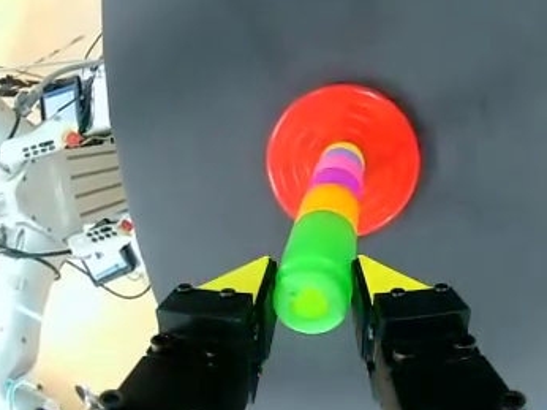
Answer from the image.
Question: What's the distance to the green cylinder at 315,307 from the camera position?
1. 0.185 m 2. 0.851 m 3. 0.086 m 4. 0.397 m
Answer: 3

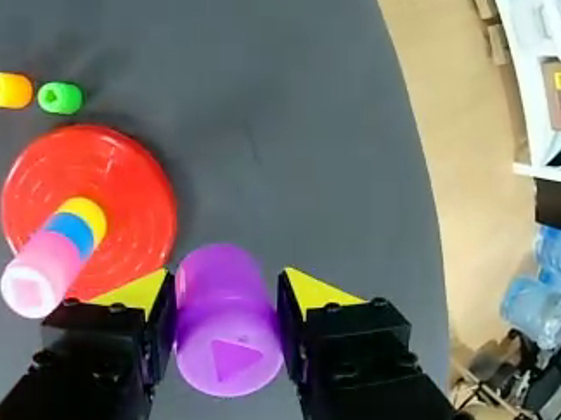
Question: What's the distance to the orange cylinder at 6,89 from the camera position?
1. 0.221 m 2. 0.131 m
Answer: 1

